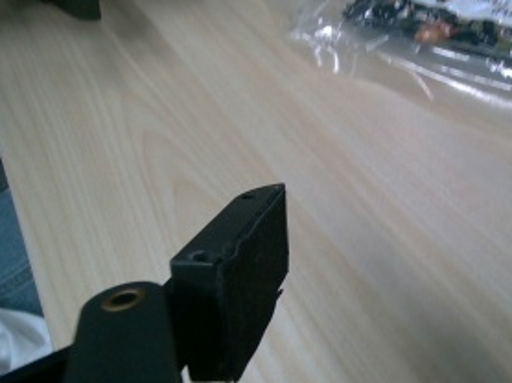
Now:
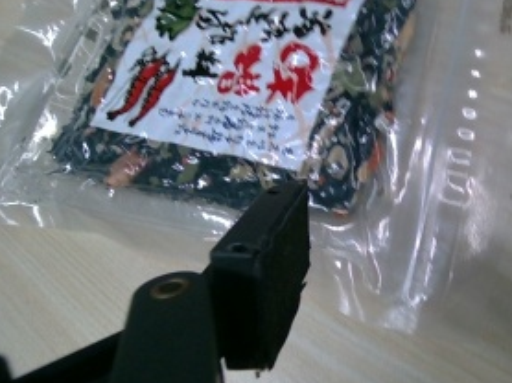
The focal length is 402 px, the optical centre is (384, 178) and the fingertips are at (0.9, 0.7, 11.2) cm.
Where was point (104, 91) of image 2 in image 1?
out of view
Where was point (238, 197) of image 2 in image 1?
out of view
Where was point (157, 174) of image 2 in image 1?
[470, 40]
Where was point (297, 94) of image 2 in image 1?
out of view
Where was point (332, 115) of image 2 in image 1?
out of view
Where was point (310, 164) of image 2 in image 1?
out of view
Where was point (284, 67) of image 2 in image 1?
out of view
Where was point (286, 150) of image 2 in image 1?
out of view
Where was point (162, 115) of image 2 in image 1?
out of view
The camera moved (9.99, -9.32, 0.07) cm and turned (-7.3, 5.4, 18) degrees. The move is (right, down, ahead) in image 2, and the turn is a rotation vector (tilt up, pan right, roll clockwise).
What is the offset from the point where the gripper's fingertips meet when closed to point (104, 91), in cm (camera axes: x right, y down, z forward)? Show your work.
Match in image 1: out of view, so can't triangulate
Estimated depth ≈ 20.8 cm
Right of the camera ≈ -14.7 cm
Down from the camera ≈ -4.6 cm
Offset = (right, down, depth) - fingertips = (-14.7, -4.6, 20.8) - (0.9, 0.7, 11.2) = (-15.6, -5.3, 9.6) cm
Would the fingertips close on that exact spot? no
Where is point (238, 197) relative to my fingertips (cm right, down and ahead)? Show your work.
Match in image 1: out of view, so can't triangulate
Estimated depth ≈ 16.7 cm
Right of the camera = (x - centre x) × depth / focal length = (238 - 384) × 16.7 / 402 = -6.1 cm
Down from the camera = (y - centre y) × depth / focal length = (197 - 178) × 16.7 / 402 = 0.8 cm
Offset = (right, down, depth) - fingertips = (-6.1, 0.8, 16.7) - (0.9, 0.7, 11.2) = (-7.0, 0.1, 5.5) cm
Would the fingertips close on that exact spot? no
